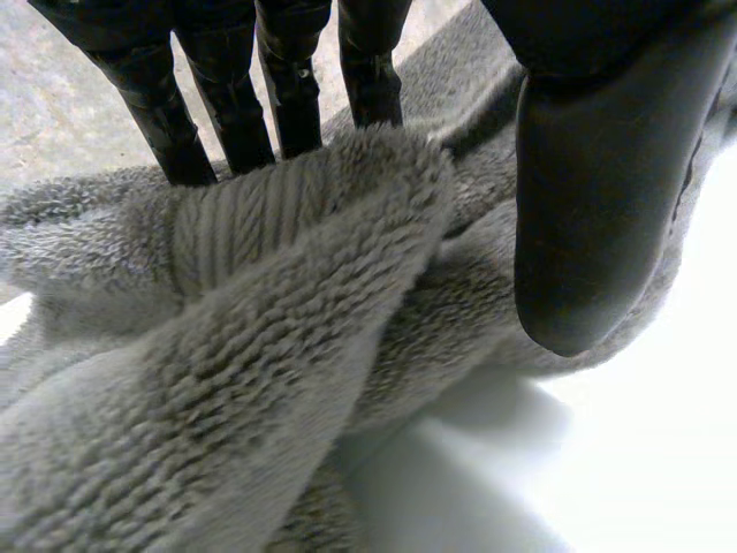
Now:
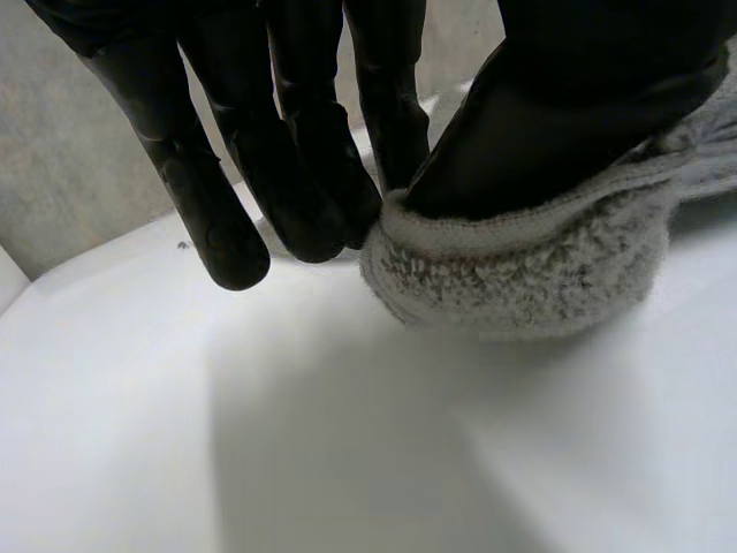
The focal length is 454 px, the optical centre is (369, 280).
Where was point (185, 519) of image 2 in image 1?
out of view
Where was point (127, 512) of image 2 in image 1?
out of view
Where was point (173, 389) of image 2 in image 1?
out of view
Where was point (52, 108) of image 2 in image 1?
out of view
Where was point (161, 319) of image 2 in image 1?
out of view
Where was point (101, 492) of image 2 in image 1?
out of view
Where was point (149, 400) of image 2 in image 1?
out of view
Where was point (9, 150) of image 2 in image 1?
out of view
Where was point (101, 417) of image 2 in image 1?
out of view
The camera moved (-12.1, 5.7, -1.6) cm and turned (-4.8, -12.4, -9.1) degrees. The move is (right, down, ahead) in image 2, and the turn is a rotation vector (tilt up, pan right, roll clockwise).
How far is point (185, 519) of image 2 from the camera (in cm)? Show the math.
Same point in image 1: out of view, so can't triangulate
Depth by eye ≈ 17.3 cm
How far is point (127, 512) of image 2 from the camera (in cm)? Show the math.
Same point in image 1: out of view, so can't triangulate
Depth by eye ≈ 18.6 cm
